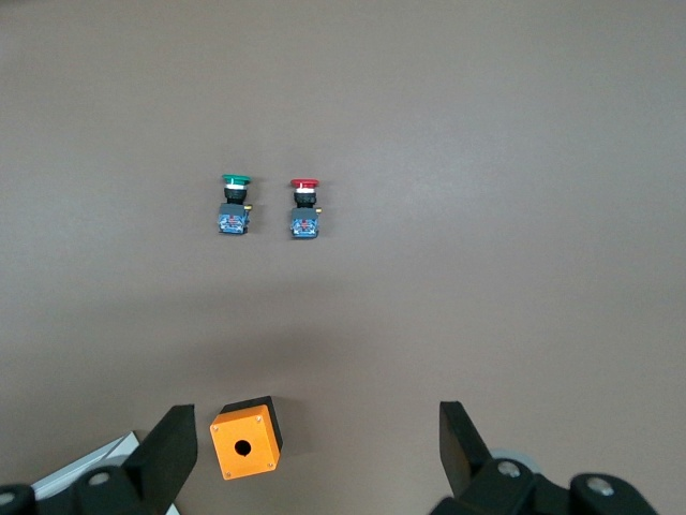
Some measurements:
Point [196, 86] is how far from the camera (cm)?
Point [196, 86] sits about 56.4 centimetres away.
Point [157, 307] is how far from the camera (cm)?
I'd say 59.1 centimetres.
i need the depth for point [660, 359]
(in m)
Around 0.590 metres.
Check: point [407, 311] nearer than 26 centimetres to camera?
no
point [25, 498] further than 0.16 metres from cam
no
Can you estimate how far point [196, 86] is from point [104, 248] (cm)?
It's about 26.2 centimetres.
